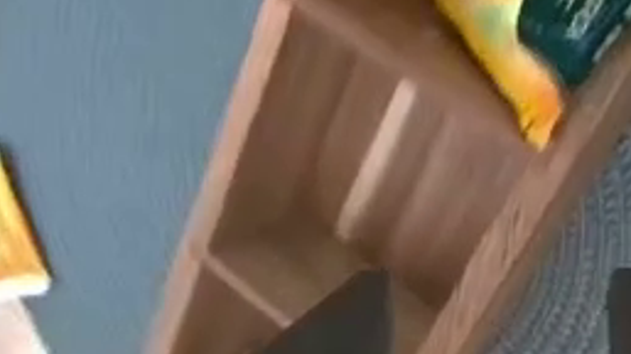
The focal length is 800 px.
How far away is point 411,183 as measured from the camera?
224 mm

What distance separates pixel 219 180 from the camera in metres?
0.21

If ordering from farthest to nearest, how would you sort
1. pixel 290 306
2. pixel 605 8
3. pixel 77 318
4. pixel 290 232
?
pixel 77 318
pixel 290 232
pixel 290 306
pixel 605 8

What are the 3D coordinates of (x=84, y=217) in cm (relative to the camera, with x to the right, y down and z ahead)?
(-8.8, 1.6, 32.8)

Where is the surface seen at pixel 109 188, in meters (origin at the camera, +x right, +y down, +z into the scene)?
(-0.075, 0.004, 0.314)

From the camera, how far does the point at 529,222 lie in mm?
160

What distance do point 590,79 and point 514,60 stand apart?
0.067 ft

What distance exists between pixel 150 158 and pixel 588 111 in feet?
0.61

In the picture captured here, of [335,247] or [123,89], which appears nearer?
[335,247]

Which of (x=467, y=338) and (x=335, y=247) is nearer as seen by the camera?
(x=467, y=338)

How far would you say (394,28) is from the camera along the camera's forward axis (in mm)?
179

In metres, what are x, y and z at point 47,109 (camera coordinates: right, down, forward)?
(-0.100, -0.026, 0.322)

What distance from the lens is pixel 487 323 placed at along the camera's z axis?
0.599 ft

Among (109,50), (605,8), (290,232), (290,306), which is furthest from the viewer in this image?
(109,50)

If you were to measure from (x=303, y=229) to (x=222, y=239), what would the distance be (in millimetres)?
29

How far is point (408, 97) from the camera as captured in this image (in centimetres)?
21.6

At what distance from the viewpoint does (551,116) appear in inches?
5.88

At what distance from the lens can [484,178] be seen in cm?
21.0

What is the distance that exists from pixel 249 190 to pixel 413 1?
2.55 inches

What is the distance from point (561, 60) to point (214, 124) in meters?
0.15

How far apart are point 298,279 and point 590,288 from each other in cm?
7.9

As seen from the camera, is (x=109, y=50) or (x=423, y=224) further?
(x=109, y=50)

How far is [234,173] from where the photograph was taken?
20.2 cm
